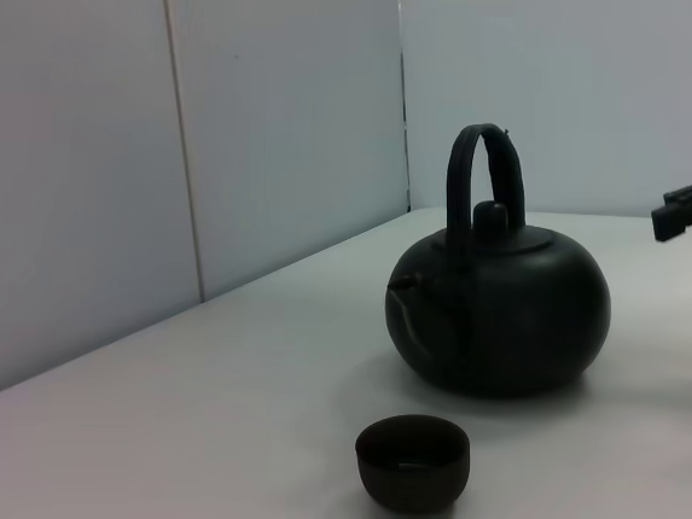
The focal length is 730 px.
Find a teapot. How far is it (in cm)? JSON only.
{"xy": [505, 309], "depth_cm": 39.4}
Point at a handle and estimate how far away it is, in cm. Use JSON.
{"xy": [460, 185], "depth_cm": 40.1}
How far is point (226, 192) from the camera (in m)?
0.673
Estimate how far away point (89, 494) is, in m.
0.367
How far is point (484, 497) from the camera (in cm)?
33.7
